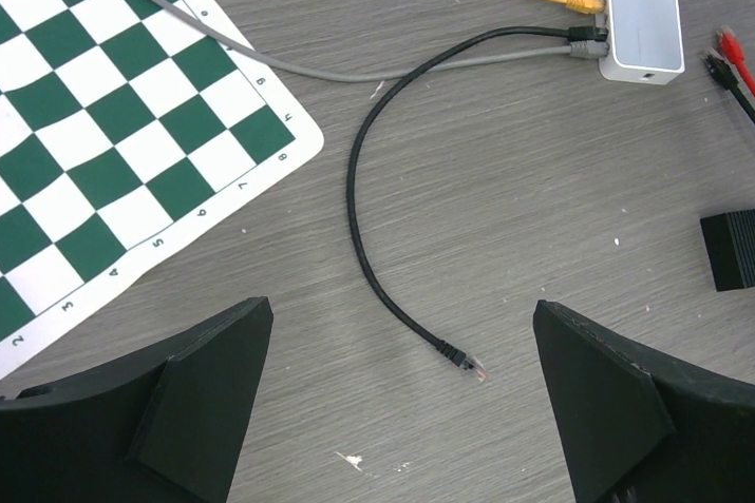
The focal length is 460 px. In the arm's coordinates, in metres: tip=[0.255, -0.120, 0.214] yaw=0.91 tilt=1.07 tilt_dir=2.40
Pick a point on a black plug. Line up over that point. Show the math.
Black plug: at (587, 33)
Where the gripper would land: (365, 325)
Error right in the image: about 0.192 m
Error up in the image: about 0.255 m
Image right, in the arm's axes = (cos(yaw), sin(yaw)) = (cos(0.91), sin(0.91)) = (0.614, 0.790)
Image up, in the arm's axes = (-sin(yaw), cos(yaw)) = (-0.790, 0.614)
Move = error right * image right + error up * image up = 0.192 * (0.614, 0.790) + 0.255 * (-0.790, 0.614) = (-0.084, 0.308) m
New position = tip + move = (0.255, -0.120) + (-0.084, 0.308) = (0.171, 0.188) m
Distance to move = sqrt((-0.084)^2 + 0.308^2) = 0.319 m
Lined up already (within 0.02 m)? 0.319 >= 0.02, so no
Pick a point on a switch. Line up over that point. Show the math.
Switch: at (645, 39)
Where the gripper would land: (365, 325)
Error right in the image: about 0.241 m
Error up in the image: about 0.248 m
Image right, in the arm's axes = (cos(yaw), sin(yaw)) = (cos(0.91), sin(0.91)) = (0.614, 0.790)
Image up, in the arm's axes = (-sin(yaw), cos(yaw)) = (-0.790, 0.614)
Move = error right * image right + error up * image up = 0.241 * (0.614, 0.790) + 0.248 * (-0.790, 0.614) = (-0.048, 0.343) m
New position = tip + move = (0.255, -0.120) + (-0.048, 0.343) = (0.207, 0.223) m
Distance to move = sqrt((-0.048)^2 + 0.343^2) = 0.346 m
Lined up already (within 0.02 m)? 0.346 >= 0.02, so no
